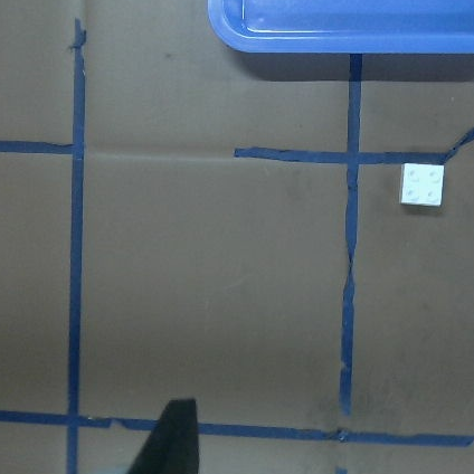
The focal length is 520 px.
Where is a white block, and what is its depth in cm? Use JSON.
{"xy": [422, 180], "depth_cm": 41.9}
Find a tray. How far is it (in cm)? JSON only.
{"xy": [273, 3], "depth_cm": 43.8}
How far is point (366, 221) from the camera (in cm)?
44.1
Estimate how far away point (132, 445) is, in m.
0.453
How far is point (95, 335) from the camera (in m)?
0.452
